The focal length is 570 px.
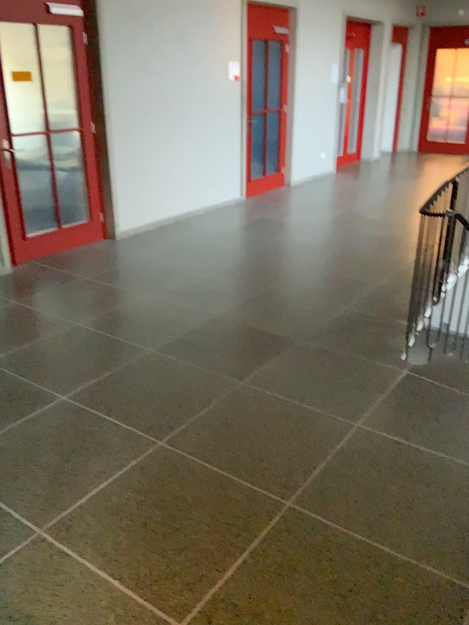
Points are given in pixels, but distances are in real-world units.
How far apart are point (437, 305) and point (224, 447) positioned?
1640 millimetres

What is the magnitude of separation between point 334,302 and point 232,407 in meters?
1.60

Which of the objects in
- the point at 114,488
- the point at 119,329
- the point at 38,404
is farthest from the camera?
the point at 119,329

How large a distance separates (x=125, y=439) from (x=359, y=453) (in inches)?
42.8

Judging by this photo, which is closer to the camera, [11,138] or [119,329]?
[119,329]

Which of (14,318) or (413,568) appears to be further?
(14,318)

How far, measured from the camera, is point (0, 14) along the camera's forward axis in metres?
4.40

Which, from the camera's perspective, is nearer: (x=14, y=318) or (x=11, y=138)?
(x=14, y=318)

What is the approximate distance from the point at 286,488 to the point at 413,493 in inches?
20.4

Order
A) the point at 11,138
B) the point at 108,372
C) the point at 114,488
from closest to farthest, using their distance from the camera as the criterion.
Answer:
the point at 114,488
the point at 108,372
the point at 11,138

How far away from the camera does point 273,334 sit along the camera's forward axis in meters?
3.78

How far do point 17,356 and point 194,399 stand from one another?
3.90ft

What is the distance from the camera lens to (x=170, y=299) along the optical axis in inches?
170

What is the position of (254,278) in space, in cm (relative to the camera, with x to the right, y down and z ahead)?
(16, -29, 477)

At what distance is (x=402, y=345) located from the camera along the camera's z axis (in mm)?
3621

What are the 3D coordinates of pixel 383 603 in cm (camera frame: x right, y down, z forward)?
(48, 95, 190)

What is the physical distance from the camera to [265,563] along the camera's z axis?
205cm

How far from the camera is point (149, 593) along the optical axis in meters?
1.93

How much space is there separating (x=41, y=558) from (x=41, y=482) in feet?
1.37

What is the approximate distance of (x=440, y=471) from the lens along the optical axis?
2.52 metres

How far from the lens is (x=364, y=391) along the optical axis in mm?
3141

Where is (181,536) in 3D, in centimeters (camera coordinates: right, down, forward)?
(-20, 83, 216)

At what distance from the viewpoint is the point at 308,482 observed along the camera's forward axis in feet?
7.99
